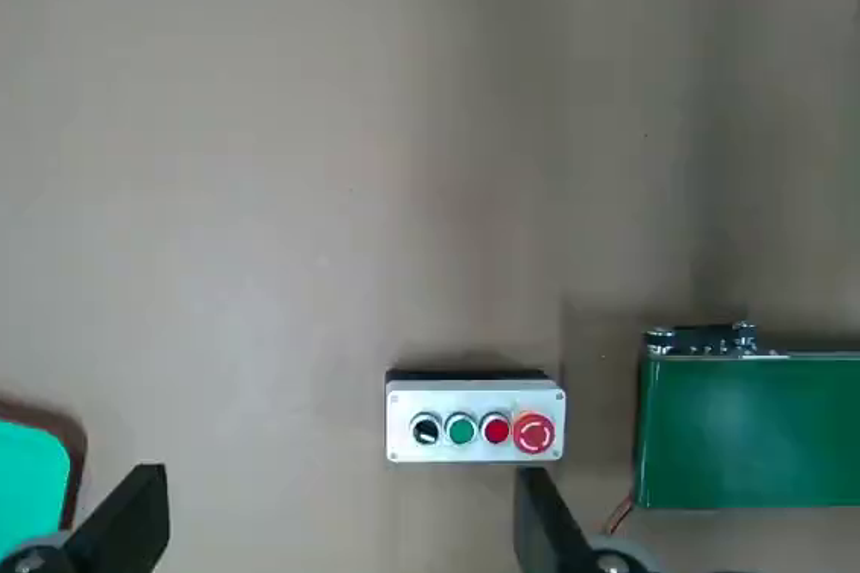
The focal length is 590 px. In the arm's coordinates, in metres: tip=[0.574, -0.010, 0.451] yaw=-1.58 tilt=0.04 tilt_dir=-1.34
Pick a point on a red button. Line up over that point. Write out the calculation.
Red button: pixel (534, 432)
Going straight down, the gripper lands at: (359, 282)
Gap right in the picture ≈ 0.161 m
Gap up in the picture ≈ -0.132 m
Picture right, in the arm's axes = (cos(yaw), sin(yaw)) = (cos(-1.58), sin(-1.58)) = (-0.009, -1.000)
Picture up, in the arm's axes = (-sin(yaw), cos(yaw)) = (1.000, -0.009)
Move = gap right × picture right + gap up × picture up = 0.161 × (-0.009, -1.000) + (-0.132) × (1.000, -0.009) = (-0.133, -0.160) m
New position = tip + move = (0.574, -0.010) + (-0.133, -0.160) = (0.441, -0.170) m
Length of the move = √((-0.133)² + (-0.160)²) = 0.208 m
Lined up before the move (within 0.02 m)? 0.208 ≥ 0.02, so no
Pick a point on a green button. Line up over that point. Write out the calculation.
Green button: pixel (459, 427)
Going straight down, the gripper lands at: (359, 282)
Gap right in the picture ≈ 0.093 m
Gap up in the picture ≈ -0.128 m
Picture right, in the arm's axes = (cos(yaw), sin(yaw)) = (cos(-1.58), sin(-1.58)) = (-0.009, -1.000)
Picture up, in the arm's axes = (-sin(yaw), cos(yaw)) = (1.000, -0.009)
Move = gap right × picture right + gap up × picture up = 0.093 × (-0.009, -1.000) + (-0.128) × (1.000, -0.009) = (-0.129, -0.092) m
New position = tip + move = (0.574, -0.010) + (-0.129, -0.092) = (0.445, -0.102) m
Length of the move = √((-0.129)² + (-0.092)²) = 0.158 m
Lined up before the move (within 0.02 m)? 0.158 ≥ 0.02, so no
